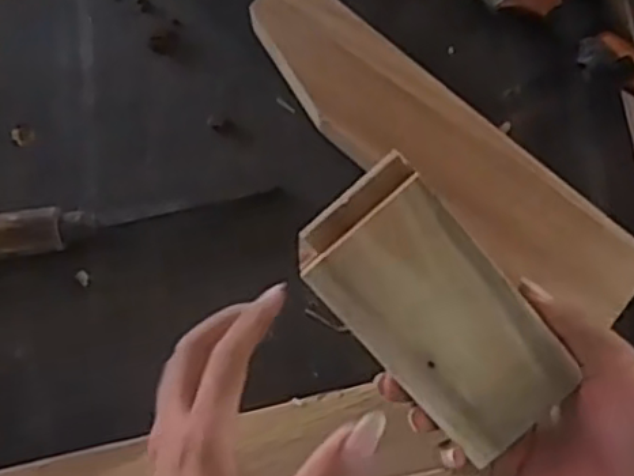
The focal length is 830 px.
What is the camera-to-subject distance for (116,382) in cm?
57.3

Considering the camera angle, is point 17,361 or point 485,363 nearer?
point 485,363

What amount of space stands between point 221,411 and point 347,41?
297 millimetres

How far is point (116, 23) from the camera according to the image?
2.100 ft

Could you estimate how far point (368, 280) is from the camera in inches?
14.66

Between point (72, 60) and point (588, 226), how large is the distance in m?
0.397

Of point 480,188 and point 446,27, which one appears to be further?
point 446,27

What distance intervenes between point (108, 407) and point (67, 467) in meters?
0.046

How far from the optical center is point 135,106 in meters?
0.625

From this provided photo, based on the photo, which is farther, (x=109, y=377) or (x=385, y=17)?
(x=385, y=17)

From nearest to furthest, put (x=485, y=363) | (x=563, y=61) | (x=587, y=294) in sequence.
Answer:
(x=485, y=363)
(x=587, y=294)
(x=563, y=61)

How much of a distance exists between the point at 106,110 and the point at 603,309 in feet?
1.255

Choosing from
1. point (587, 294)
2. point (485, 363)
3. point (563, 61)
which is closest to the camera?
point (485, 363)

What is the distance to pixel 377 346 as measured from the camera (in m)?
0.378

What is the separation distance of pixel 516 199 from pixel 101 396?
1.021 ft

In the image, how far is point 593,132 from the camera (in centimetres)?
60.6

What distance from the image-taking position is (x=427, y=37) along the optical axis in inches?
24.92

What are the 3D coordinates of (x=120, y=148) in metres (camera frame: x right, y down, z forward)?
(-0.145, -0.066, 0.616)

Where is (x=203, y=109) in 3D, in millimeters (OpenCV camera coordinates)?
(-84, -96, 619)

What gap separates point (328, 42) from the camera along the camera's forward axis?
1.877ft

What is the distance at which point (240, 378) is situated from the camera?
0.391m

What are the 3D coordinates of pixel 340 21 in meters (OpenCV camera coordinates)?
(0.017, -0.153, 0.582)

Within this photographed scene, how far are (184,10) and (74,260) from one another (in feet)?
0.686
